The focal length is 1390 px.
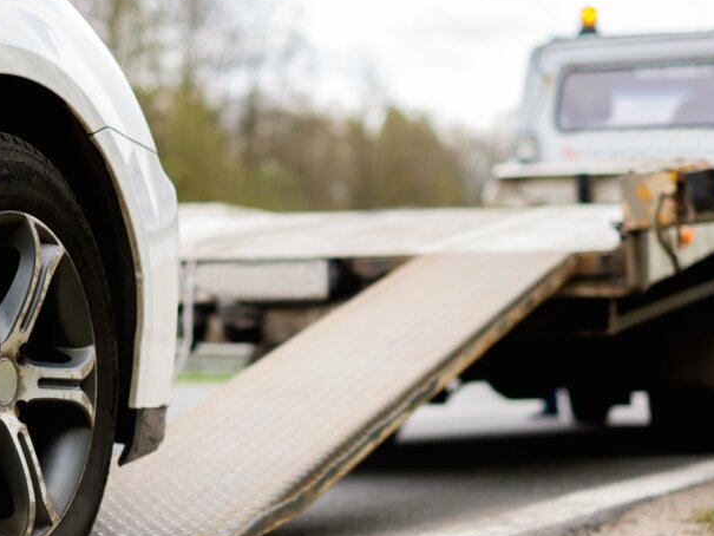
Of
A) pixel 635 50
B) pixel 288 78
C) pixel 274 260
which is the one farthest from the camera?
pixel 288 78

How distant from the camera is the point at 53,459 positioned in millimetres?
2829

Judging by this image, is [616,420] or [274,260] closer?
[274,260]

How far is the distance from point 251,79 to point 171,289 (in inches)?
1348

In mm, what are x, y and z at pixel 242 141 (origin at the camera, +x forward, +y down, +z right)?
(37163, -3411, -3078)

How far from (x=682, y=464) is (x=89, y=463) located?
165 inches

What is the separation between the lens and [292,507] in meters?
3.66

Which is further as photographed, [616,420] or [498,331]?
[616,420]

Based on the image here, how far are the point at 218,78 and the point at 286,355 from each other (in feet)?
103

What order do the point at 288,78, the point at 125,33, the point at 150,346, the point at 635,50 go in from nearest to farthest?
the point at 150,346
the point at 635,50
the point at 125,33
the point at 288,78

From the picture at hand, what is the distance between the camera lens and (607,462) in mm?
6871

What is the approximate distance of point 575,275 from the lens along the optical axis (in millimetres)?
5513

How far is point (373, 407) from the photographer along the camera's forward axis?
4180 millimetres

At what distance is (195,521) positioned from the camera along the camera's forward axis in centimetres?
354

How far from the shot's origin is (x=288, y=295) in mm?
5845

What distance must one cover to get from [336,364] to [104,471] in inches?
69.9

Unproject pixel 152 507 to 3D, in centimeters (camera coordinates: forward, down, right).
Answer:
(365, 63, -54)

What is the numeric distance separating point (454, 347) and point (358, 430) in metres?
0.70

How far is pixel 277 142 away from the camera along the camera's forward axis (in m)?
38.5

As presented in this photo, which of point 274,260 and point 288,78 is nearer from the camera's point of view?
point 274,260

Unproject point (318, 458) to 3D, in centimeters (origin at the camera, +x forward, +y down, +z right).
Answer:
(384, 53, -11)

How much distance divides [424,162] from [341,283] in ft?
133

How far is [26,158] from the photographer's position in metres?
2.71
